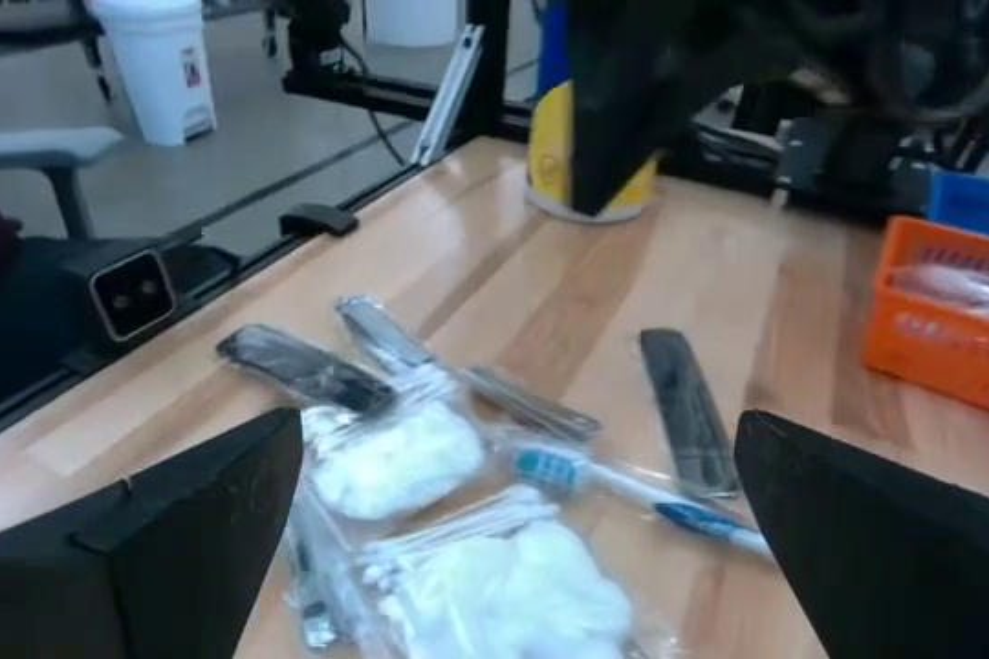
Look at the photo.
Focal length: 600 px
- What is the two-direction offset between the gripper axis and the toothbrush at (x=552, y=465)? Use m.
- 0.029 m right / 0.098 m down
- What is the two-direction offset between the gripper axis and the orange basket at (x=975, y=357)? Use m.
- 0.259 m right / 0.067 m down
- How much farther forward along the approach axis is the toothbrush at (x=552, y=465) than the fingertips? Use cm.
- approx. 13.9 cm
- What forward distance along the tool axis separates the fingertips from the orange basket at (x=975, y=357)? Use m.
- approx. 0.192 m
